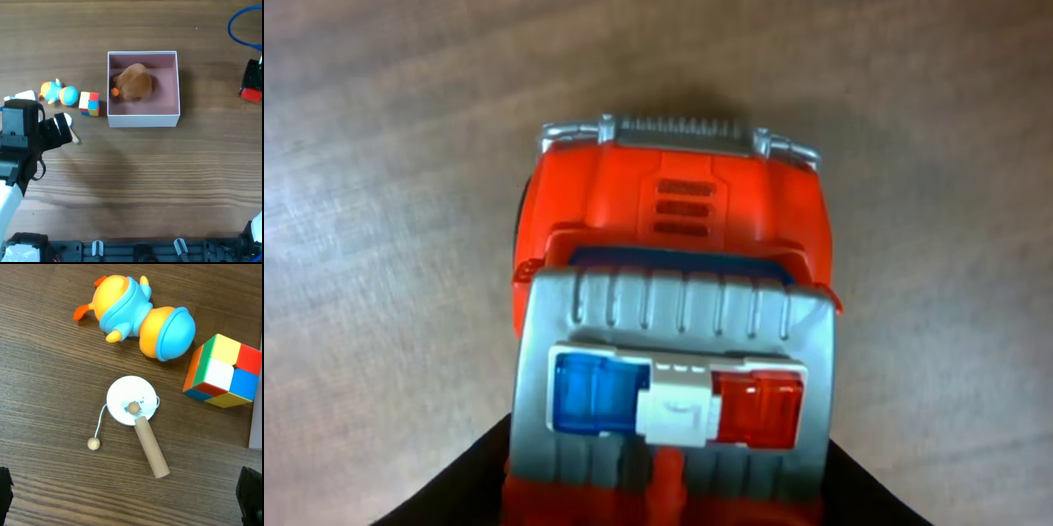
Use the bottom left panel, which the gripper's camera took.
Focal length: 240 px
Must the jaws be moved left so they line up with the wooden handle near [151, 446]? no
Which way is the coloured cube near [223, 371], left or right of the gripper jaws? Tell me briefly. Pretty sure it's right.
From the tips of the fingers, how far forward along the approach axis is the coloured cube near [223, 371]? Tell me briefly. About 127 mm along the axis.
